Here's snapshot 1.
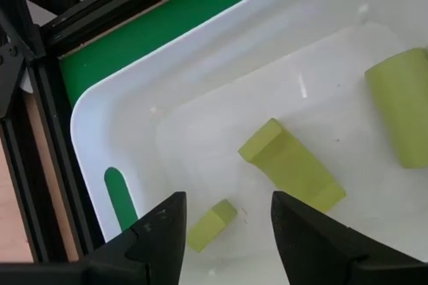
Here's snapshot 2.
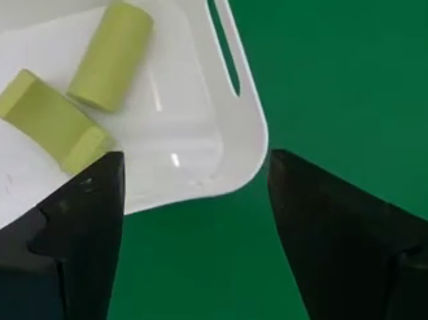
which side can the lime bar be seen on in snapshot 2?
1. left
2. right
1

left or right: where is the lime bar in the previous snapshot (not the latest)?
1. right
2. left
1

